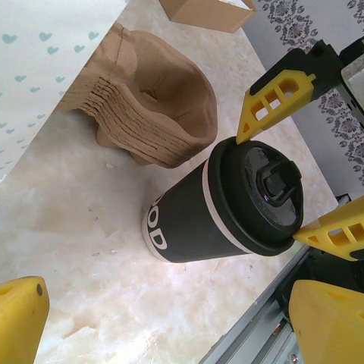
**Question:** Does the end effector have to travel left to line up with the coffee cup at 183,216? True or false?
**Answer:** False.

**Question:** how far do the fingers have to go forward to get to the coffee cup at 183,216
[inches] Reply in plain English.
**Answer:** About 4.7in.

